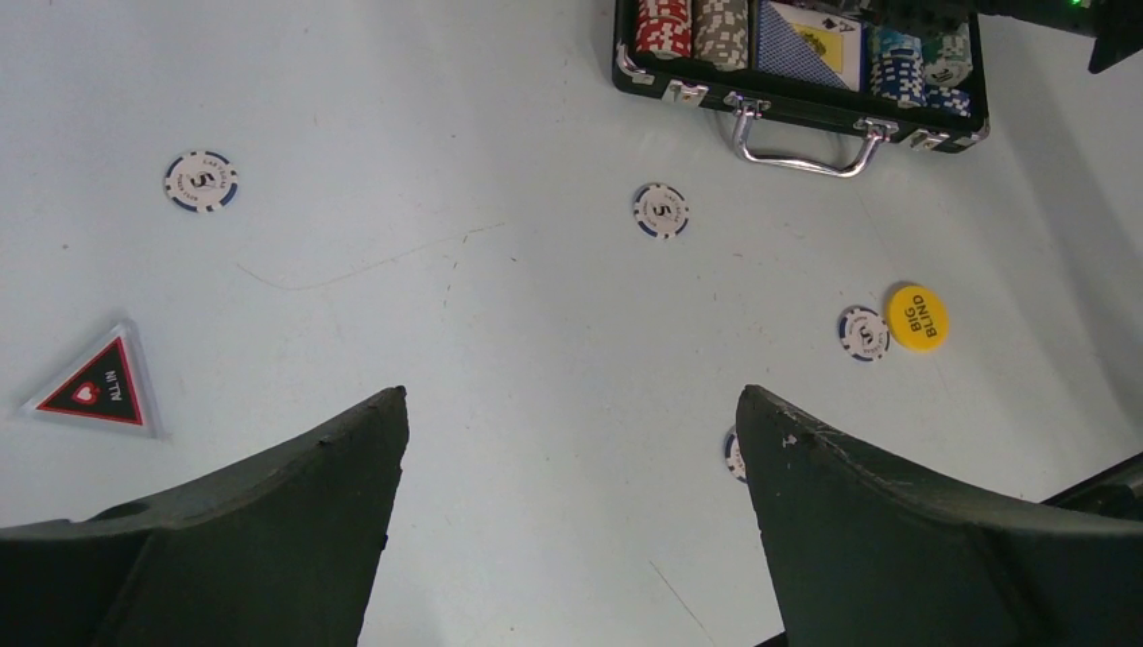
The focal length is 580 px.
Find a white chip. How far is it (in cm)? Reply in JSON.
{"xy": [661, 202], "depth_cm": 41.4}
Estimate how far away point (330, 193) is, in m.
0.371
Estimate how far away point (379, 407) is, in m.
0.128
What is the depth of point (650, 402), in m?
0.383
